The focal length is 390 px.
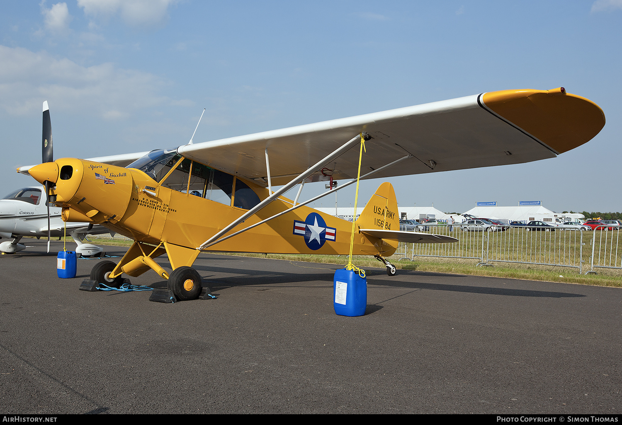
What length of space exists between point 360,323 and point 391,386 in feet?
6.76

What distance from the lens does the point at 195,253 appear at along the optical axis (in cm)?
700

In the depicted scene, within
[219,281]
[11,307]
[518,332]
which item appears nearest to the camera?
[518,332]

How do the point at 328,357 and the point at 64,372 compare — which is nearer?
the point at 64,372

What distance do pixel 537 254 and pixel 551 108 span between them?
46.6 ft

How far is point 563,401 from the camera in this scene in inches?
98.7

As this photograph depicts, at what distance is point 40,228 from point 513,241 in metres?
17.5

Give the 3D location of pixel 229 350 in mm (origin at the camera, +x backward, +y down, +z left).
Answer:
(-3559, 1274, 757)

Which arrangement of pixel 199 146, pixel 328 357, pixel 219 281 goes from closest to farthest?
pixel 328 357 → pixel 199 146 → pixel 219 281

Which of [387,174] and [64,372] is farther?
[387,174]

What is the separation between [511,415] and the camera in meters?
2.28

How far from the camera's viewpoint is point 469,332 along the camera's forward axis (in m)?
4.50

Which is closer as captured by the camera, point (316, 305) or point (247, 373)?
point (247, 373)

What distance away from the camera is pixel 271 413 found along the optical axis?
2242 millimetres

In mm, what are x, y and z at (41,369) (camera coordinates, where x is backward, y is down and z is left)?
(-2936, 1199, 2056)

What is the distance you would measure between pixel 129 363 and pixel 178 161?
4.56 meters

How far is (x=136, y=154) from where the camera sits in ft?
32.1

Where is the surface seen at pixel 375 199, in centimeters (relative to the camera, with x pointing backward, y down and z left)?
(-1097, -38, -184)

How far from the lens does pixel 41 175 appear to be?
5441 millimetres

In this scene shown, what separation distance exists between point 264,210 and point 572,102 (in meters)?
5.66

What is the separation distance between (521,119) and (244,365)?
4.18 meters

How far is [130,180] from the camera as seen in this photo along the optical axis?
20.1ft

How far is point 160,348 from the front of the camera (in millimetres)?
3584
